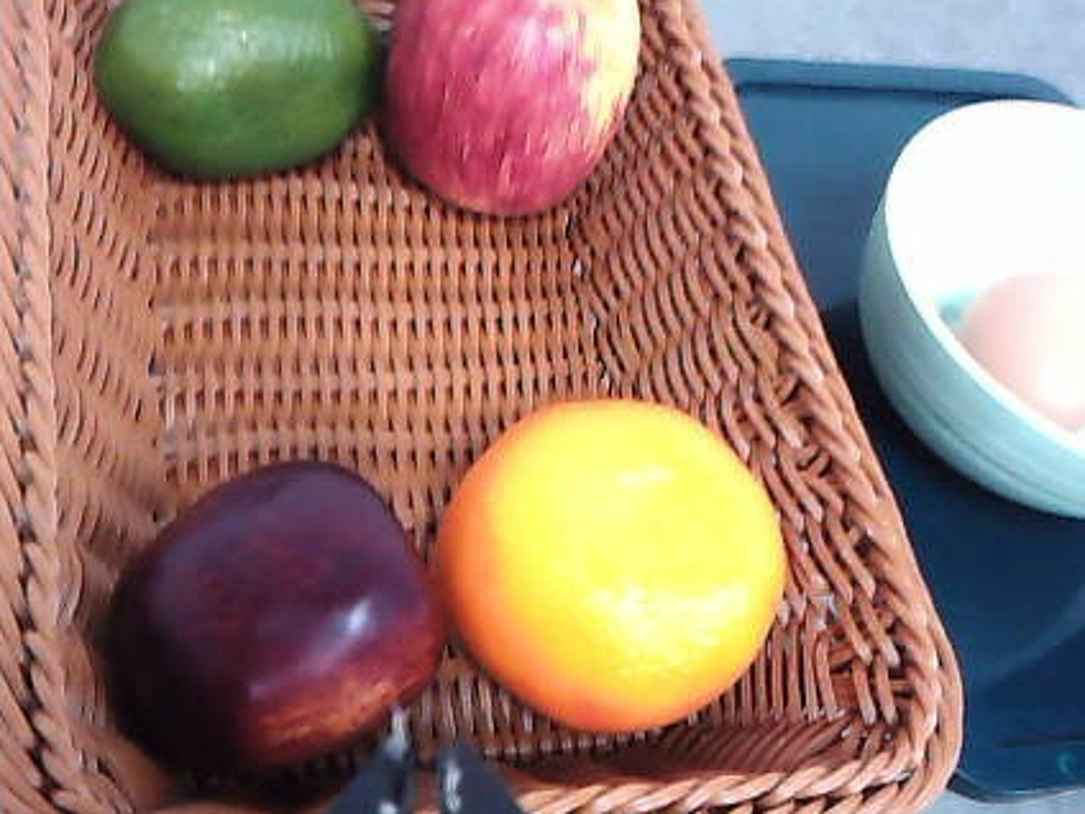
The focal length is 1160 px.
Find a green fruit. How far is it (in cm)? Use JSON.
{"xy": [239, 60], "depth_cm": 30.7}
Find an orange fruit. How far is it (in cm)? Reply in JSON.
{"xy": [610, 546], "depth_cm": 24.3}
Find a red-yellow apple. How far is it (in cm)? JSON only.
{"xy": [518, 26], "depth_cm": 30.4}
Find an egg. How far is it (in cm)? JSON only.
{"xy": [1042, 323], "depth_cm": 36.8}
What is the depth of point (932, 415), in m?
0.326
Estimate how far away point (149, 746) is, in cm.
23.4
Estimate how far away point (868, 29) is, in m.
0.470
